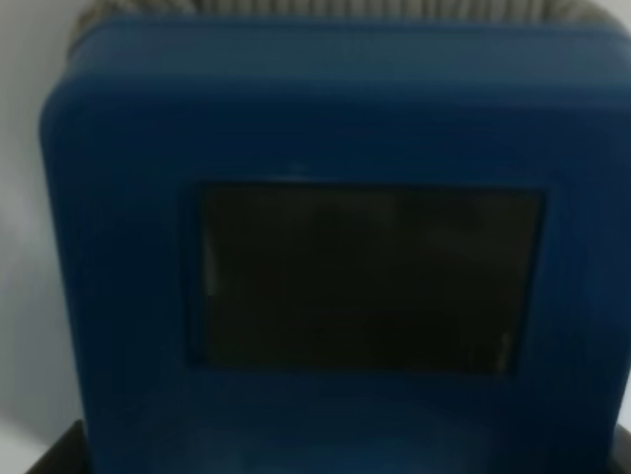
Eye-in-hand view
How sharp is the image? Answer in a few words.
Blurry and rather dim
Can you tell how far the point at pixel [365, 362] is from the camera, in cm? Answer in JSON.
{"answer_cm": 8.9}
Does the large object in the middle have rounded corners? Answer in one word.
Yes
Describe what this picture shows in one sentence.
A close-up of a blue, box-like object with a dark rectangular window or screen on its front, against a pale background with something ribbed and greyish behind its top edge.
